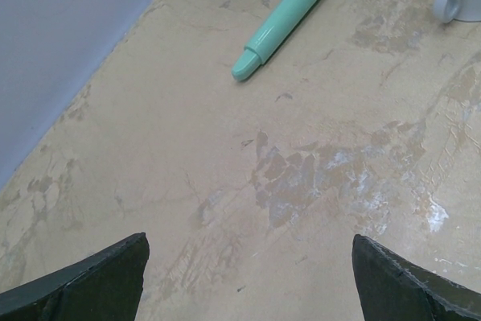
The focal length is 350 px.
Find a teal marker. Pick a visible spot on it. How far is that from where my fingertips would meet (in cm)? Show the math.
Where the fingertips would meet: pixel (249, 243), depth ≈ 14.8 cm
Teal marker: pixel (287, 14), depth ≈ 42.0 cm
Ahead = object depth − fingertip depth = 42.0 − 14.8 = 27.2 cm
Right of the fingertips ≈ 3.1 cm
Down from the fingertips ≈ -23.3 cm
Total distance = √(ahead² + right² + down²) = √(27.2² + 3.1² + (-23.3)²) = 35.9 cm
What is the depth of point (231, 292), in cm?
31.3
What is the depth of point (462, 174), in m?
0.287
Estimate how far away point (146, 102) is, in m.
0.485
